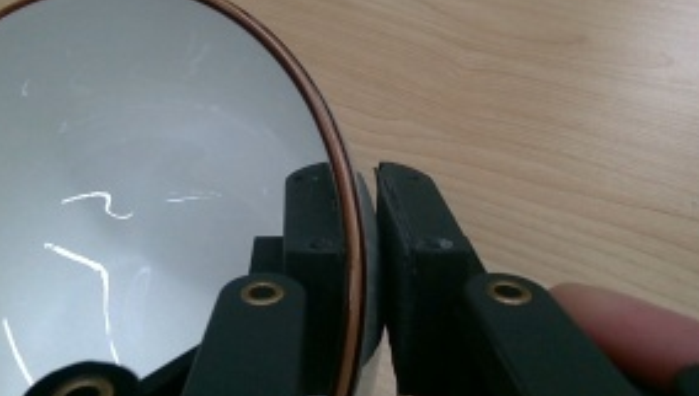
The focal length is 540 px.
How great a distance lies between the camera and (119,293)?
174 millimetres

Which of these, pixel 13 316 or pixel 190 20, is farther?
pixel 13 316

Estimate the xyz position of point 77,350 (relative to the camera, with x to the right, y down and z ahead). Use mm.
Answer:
(-87, 49, 166)

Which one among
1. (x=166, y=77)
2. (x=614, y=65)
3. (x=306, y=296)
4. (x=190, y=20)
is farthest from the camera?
(x=614, y=65)

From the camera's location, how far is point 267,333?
0.213 feet

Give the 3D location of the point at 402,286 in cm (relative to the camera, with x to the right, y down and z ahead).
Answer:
(0.8, 1.3, 8.0)

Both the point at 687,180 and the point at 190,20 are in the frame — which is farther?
the point at 687,180

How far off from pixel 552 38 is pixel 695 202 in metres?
0.113

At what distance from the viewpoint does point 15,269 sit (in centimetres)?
16.8

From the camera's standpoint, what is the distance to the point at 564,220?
0.225m

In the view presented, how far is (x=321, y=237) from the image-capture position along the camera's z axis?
82mm

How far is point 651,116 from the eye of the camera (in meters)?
0.255

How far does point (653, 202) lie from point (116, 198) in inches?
8.24

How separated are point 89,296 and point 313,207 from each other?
11.9 centimetres

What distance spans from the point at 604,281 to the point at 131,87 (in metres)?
0.182

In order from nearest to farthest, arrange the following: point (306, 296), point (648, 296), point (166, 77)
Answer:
point (306, 296) → point (166, 77) → point (648, 296)

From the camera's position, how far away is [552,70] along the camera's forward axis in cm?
27.6

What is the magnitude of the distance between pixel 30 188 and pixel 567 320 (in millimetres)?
167

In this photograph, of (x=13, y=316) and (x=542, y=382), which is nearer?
(x=542, y=382)

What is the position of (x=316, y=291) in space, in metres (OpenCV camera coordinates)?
(-0.005, 0.014, 0.079)

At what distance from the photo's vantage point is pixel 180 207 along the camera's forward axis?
0.572ft

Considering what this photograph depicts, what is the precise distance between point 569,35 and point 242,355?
0.283 m

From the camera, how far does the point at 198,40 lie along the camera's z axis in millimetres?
136
